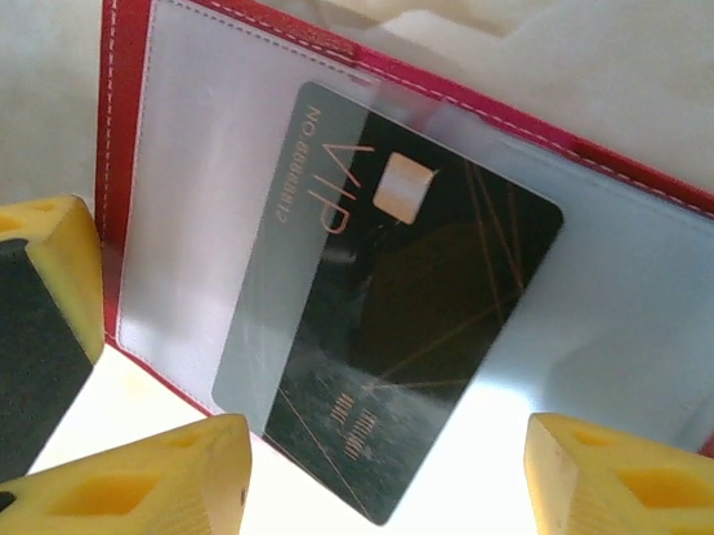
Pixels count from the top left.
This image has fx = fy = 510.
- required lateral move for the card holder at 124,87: left
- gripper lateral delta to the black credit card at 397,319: right by 0.2 centimeters
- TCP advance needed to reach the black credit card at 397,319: 1.6 centimeters
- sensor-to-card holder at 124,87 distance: 11.3 centimeters
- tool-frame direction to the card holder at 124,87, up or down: up
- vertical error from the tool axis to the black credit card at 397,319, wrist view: up by 1.6 centimeters
